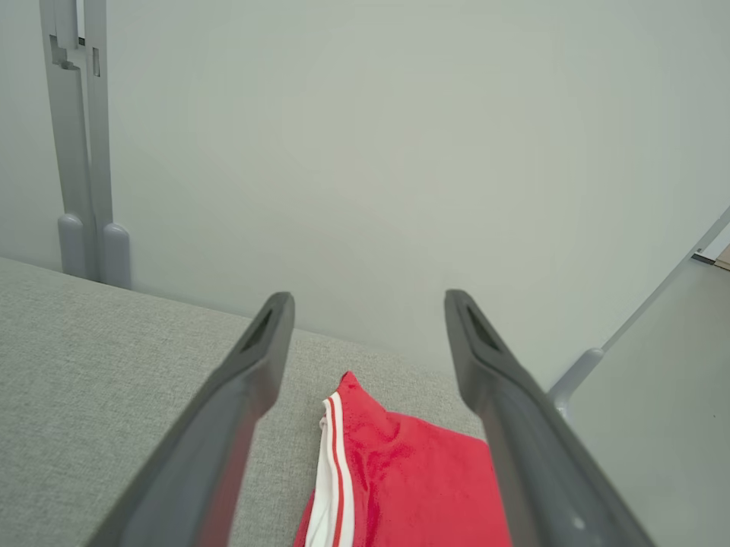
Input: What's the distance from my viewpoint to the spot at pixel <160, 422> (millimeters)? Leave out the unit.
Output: 247
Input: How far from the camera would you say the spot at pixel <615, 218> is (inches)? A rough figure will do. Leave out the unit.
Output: 24
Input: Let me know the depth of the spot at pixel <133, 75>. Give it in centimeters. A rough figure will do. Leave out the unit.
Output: 48
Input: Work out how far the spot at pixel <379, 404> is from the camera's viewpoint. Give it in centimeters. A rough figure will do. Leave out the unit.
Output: 33
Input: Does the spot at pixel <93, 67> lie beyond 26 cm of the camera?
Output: Yes
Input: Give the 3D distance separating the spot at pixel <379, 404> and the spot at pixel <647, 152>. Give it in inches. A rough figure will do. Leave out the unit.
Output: 22
